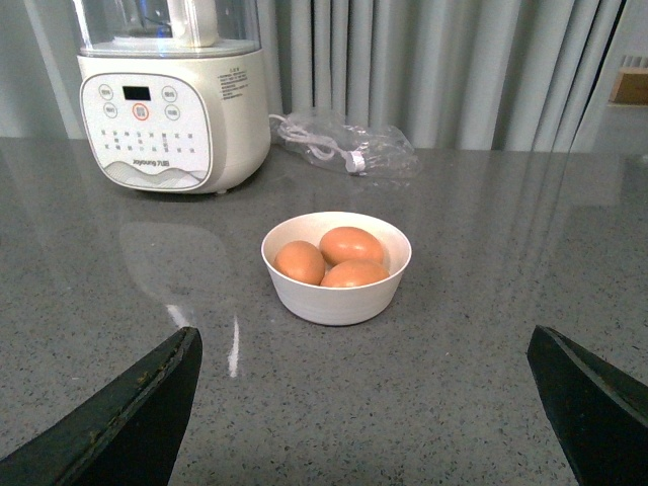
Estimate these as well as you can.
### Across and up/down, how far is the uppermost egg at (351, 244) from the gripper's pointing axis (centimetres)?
Right: 1.4 cm; down: 9.8 cm.

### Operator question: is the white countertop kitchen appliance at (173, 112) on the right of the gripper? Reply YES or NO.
NO.

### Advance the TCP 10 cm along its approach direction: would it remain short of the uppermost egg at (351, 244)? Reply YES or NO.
YES.

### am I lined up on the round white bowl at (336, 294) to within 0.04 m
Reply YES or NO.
NO.

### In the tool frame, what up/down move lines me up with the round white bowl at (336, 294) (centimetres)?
Down: 9.6 cm.

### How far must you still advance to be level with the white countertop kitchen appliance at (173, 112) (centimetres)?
~37.1 cm.

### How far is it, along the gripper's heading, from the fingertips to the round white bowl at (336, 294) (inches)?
~5.8 in.

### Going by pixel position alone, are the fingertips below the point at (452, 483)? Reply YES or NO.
NO.

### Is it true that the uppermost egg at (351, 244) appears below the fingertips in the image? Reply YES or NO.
NO.

